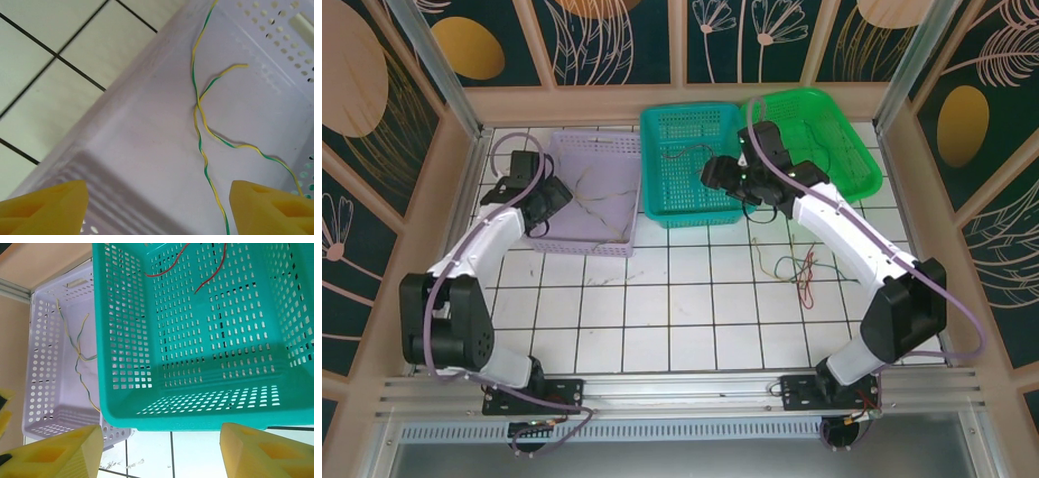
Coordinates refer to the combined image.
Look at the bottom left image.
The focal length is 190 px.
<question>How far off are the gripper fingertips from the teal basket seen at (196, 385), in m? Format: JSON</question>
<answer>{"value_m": 0.220}</answer>
